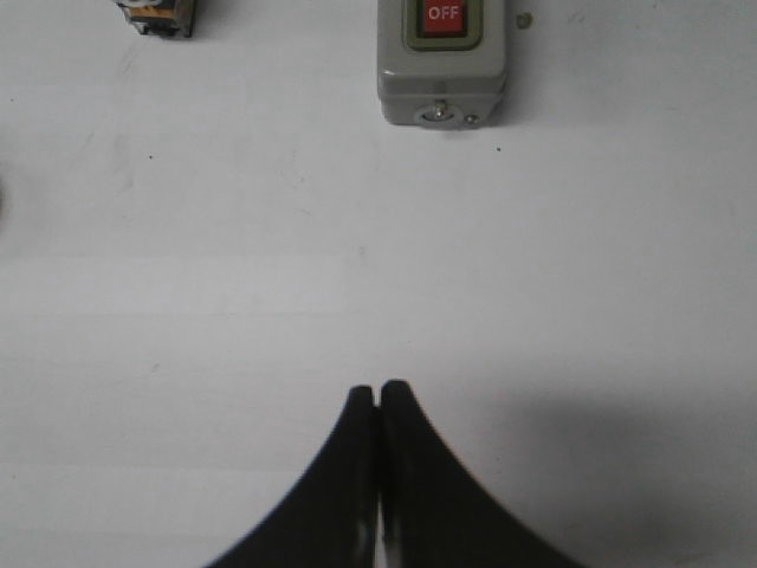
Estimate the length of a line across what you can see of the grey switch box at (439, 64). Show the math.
Real size ≈ 5.6 cm
Edge pixels: (377, 64), (505, 64)
Size in pixels = 505 - 377 = 128 px
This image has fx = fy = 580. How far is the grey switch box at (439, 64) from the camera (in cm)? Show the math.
Depth = focal length × real size / size in pixels = 580 × 5.6 / 128 = 25.4 cm
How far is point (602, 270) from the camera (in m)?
0.285
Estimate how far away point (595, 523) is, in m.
0.264
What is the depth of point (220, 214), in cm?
30.2
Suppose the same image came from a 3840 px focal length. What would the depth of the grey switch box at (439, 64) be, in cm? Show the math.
Depth = focal length × real size / size in pixels = 3840 × 5.6 / 128 = 168.0 cm
